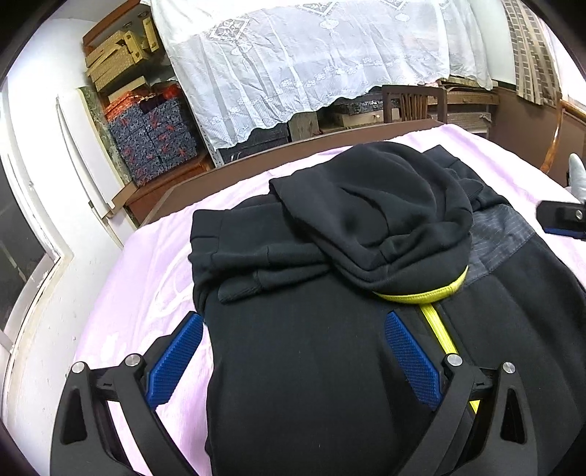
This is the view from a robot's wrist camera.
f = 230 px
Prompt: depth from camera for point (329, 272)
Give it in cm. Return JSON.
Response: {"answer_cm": 18.9}

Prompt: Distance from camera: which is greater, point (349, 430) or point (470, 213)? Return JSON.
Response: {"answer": "point (470, 213)"}

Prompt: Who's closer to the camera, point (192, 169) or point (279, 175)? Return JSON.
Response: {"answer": "point (279, 175)"}

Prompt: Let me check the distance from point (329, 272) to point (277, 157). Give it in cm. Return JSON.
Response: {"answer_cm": 39.5}

